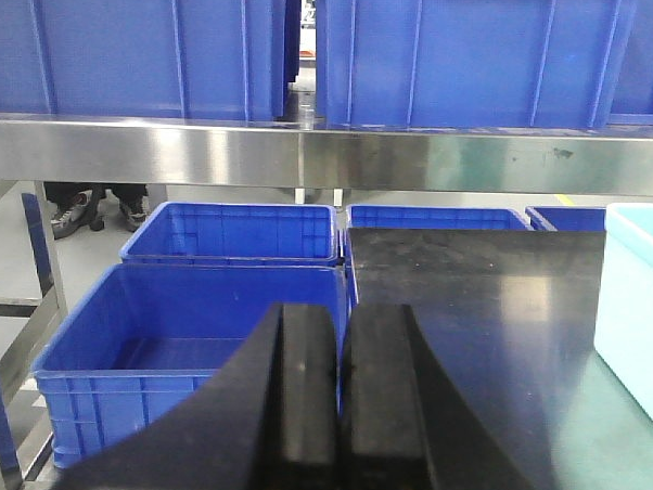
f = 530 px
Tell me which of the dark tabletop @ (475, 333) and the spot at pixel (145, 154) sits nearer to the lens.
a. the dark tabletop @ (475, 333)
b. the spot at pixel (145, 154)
a
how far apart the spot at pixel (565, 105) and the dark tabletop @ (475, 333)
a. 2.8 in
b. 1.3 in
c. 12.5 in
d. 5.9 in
c
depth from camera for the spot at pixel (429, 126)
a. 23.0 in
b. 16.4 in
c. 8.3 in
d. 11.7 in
a
